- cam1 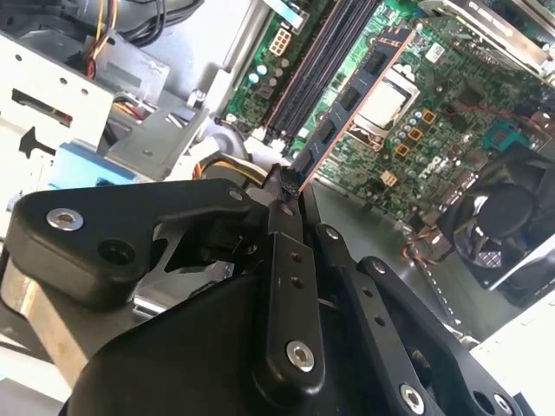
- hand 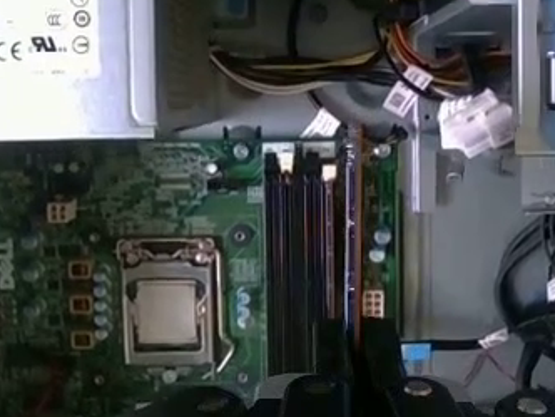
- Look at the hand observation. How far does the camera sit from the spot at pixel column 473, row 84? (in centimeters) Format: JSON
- {"answer_cm": 31.2}
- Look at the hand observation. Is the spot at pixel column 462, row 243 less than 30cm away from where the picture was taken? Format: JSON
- {"answer": false}
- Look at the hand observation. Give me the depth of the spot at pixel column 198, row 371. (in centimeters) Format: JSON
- {"answer_cm": 35.6}
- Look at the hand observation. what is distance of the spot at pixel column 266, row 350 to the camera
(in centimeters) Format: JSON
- {"answer_cm": 35.6}
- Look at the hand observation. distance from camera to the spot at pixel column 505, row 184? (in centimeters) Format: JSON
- {"answer_cm": 35.5}
